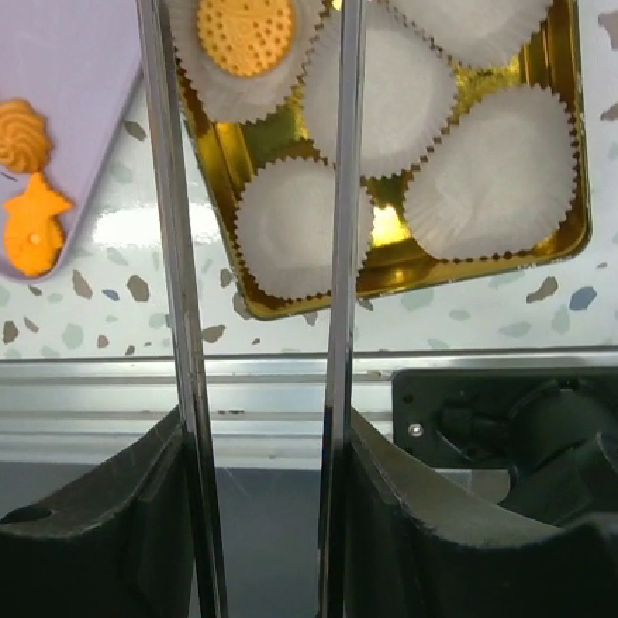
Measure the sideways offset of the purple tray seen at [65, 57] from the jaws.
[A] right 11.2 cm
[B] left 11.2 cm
[B] left 11.2 cm
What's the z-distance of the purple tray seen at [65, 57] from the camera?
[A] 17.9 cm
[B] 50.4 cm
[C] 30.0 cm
[C] 30.0 cm
